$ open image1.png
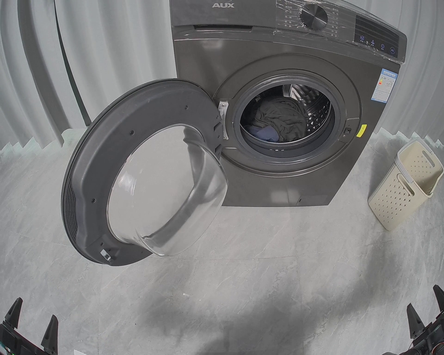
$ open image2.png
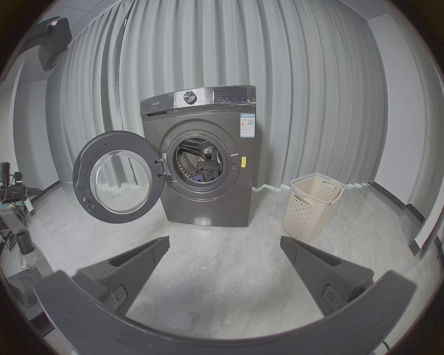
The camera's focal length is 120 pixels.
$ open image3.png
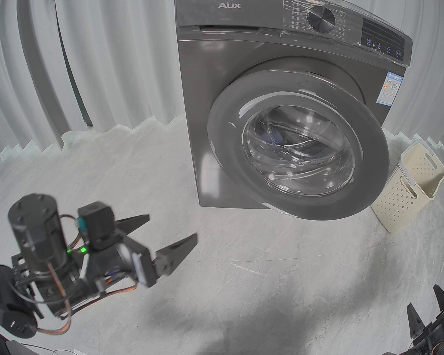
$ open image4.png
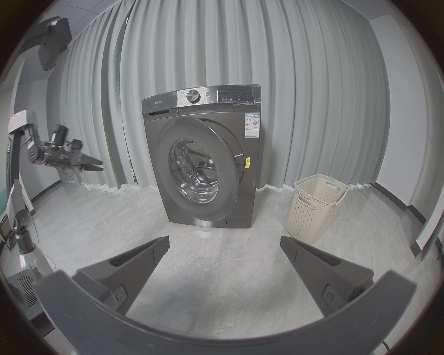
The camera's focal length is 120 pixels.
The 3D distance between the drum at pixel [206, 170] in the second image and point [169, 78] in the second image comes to 0.939 m.
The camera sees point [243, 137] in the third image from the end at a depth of 0.535 m.
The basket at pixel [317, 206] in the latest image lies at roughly 0.485 m from the camera.
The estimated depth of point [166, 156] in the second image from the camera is 0.618 m.
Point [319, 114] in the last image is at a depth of 0.874 m.
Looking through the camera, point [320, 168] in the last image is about 1.119 m away.
